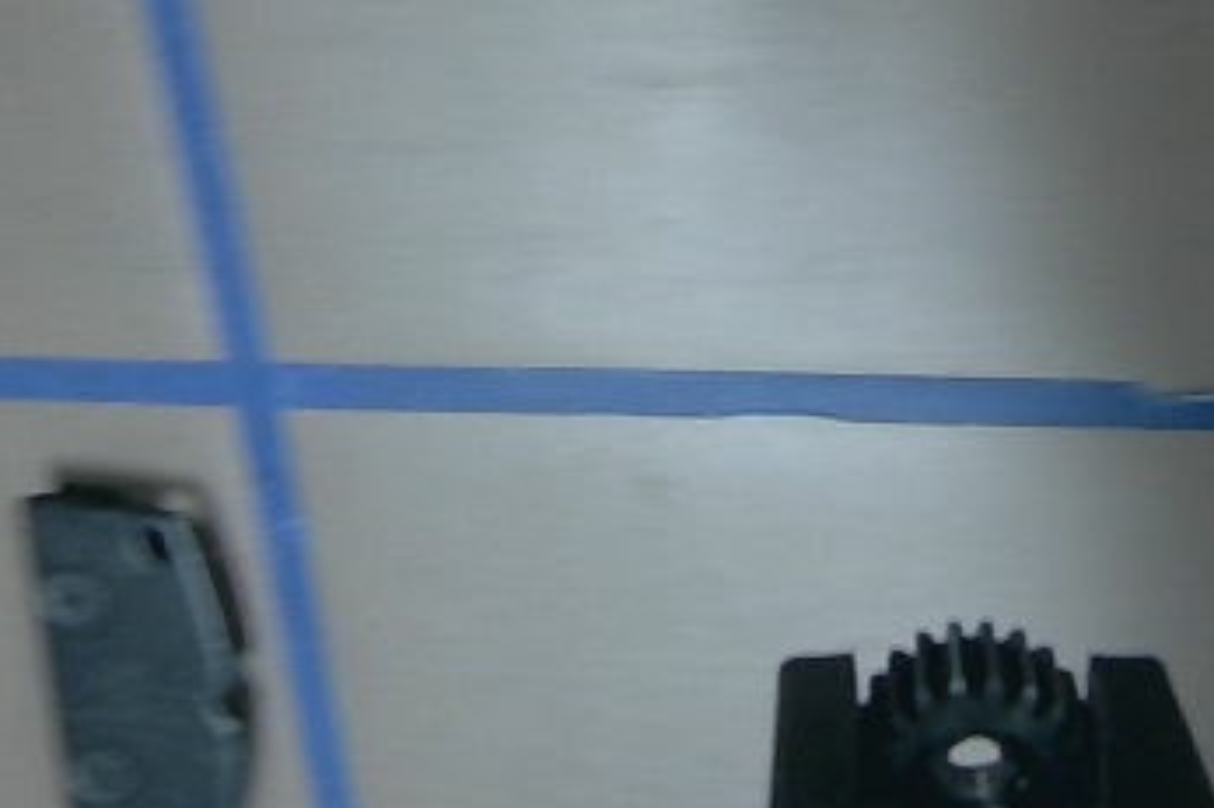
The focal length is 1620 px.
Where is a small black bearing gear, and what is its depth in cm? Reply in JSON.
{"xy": [970, 725], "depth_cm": 14.2}
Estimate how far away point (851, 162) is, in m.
0.284
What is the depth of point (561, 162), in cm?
29.0
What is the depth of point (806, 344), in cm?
29.7
